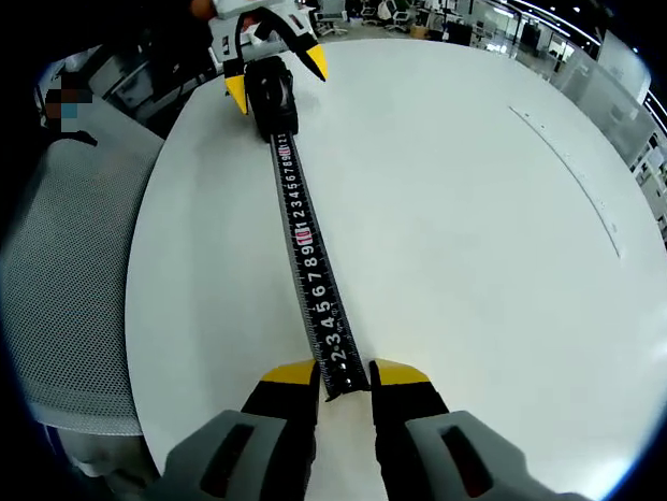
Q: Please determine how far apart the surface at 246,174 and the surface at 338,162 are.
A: 91 millimetres
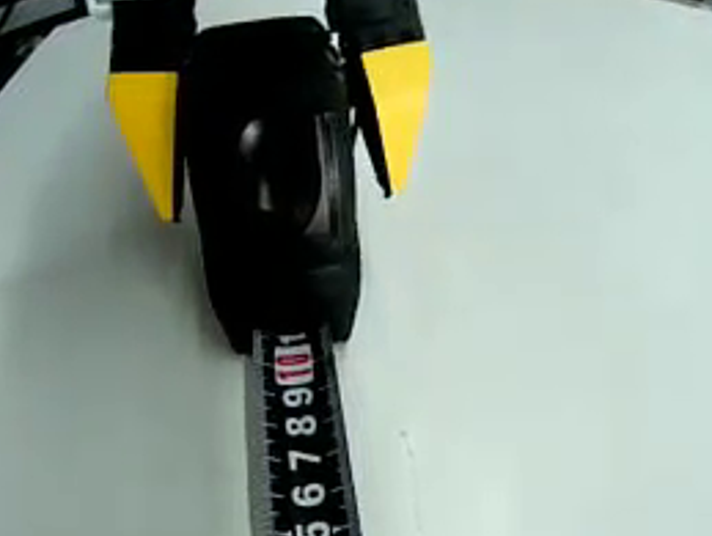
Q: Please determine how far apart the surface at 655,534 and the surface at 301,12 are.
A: 414 millimetres
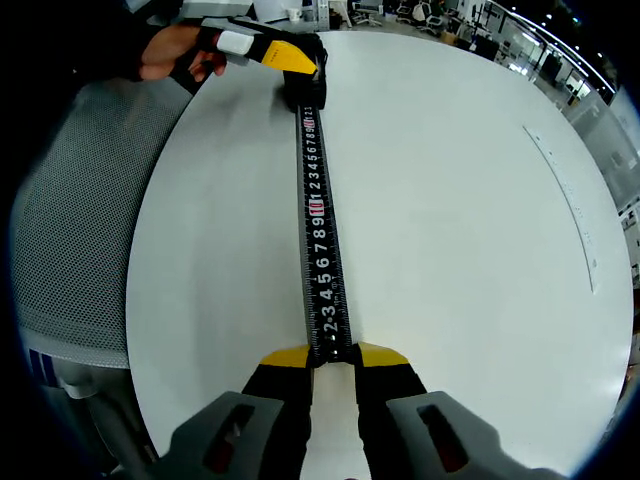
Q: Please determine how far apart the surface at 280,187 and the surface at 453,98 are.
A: 287 millimetres
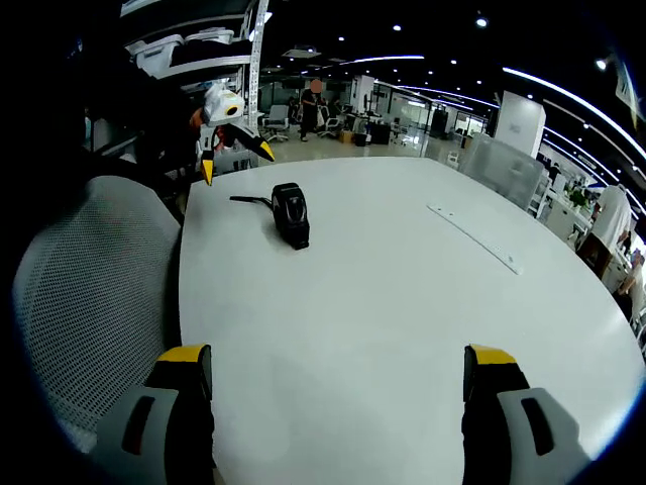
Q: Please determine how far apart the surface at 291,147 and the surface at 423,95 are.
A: 4608 millimetres
